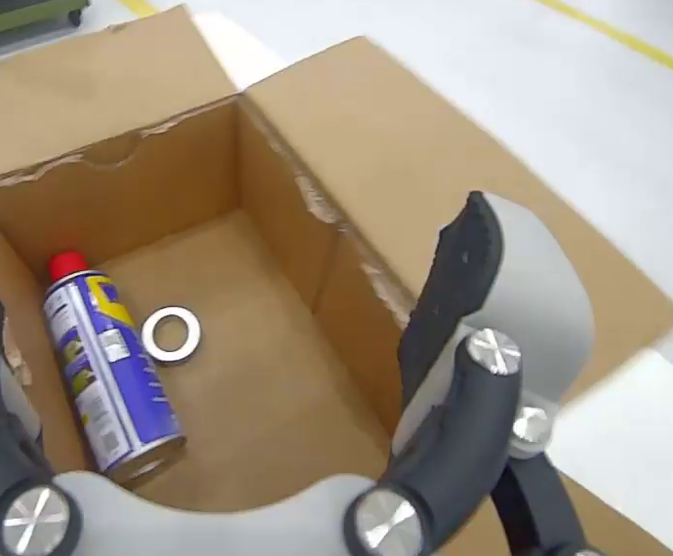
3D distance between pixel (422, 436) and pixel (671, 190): 178.1 centimeters.
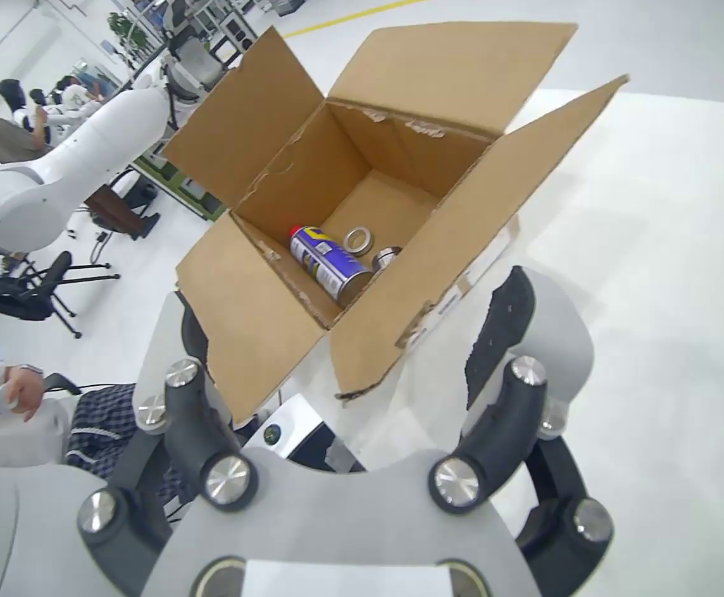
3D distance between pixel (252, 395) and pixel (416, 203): 36.0 centimeters.
